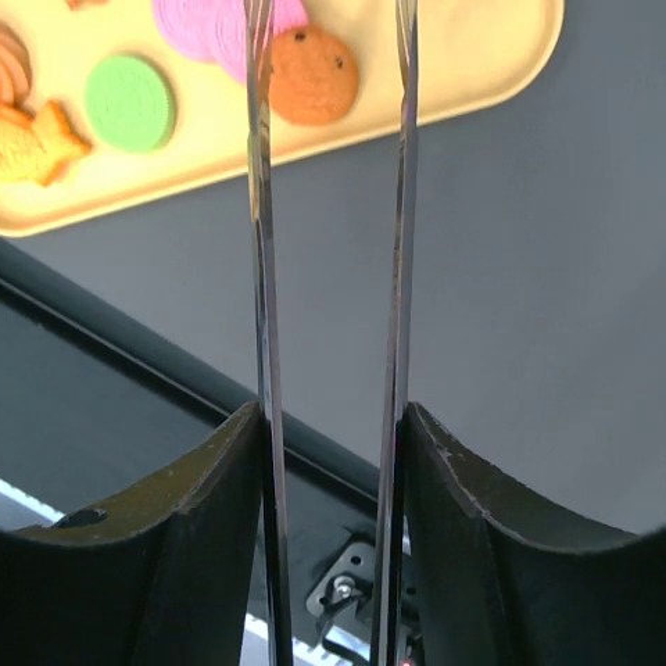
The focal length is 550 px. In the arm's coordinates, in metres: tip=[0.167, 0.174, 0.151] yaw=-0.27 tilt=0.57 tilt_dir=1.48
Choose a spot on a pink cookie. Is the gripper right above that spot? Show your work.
Pink cookie: pixel (233, 38)
Where the gripper would land: (368, 293)
Gap right in the picture ~ -0.060 m
Gap up in the picture ~ 0.117 m
Picture right, in the arm's axes = (cos(yaw), sin(yaw)) = (cos(-0.27), sin(-0.27)) = (0.964, -0.267)
Picture up, in the arm's axes = (-sin(yaw), cos(yaw)) = (0.267, 0.964)
Move = gap right * picture right + gap up * picture up = -0.060 * (0.964, -0.267) + 0.117 * (0.267, 0.964) = (-0.027, 0.129) m
New position = tip + move = (0.167, 0.174) + (-0.027, 0.129) = (0.140, 0.303) m
Length of the move = sqrt((-0.027)**2 + 0.129**2) = 0.132 m
Lined up (within 0.02 m)? 0.132 >= 0.02, so no
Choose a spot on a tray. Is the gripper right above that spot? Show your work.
Tray: pixel (483, 47)
Where the gripper would land: (368, 293)
Gap right in the picture ~ 0.049 m
Gap up in the picture ~ 0.113 m
Picture right, in the arm's axes = (cos(yaw), sin(yaw)) = (cos(-0.27), sin(-0.27)) = (0.964, -0.267)
Picture up, in the arm's axes = (-sin(yaw), cos(yaw)) = (0.267, 0.964)
Move = gap right * picture right + gap up * picture up = 0.049 * (0.964, -0.267) + 0.113 * (0.267, 0.964) = (0.077, 0.096) m
New position = tip + move = (0.167, 0.174) + (0.077, 0.096) = (0.244, 0.270) m
Length of the move = sqrt(0.077**2 + 0.096**2) = 0.123 m
Lined up (within 0.02 m)? 0.123 >= 0.02, so no
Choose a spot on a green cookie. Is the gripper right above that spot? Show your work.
Green cookie: pixel (129, 100)
Where the gripper would land: (368, 293)
Gap right in the picture ~ -0.114 m
Gap up in the picture ~ 0.092 m
Picture right, in the arm's axes = (cos(yaw), sin(yaw)) = (cos(-0.27), sin(-0.27)) = (0.964, -0.267)
Picture up, in the arm's axes = (-sin(yaw), cos(yaw)) = (0.267, 0.964)
Move = gap right * picture right + gap up * picture up = -0.114 * (0.964, -0.267) + 0.092 * (0.267, 0.964) = (-0.085, 0.119) m
New position = tip + move = (0.167, 0.174) + (-0.085, 0.119) = (0.082, 0.293) m
Length of the move = sqrt((-0.085)**2 + 0.119**2) = 0.146 m
Lined up (within 0.02 m)? 0.146 >= 0.02, so no
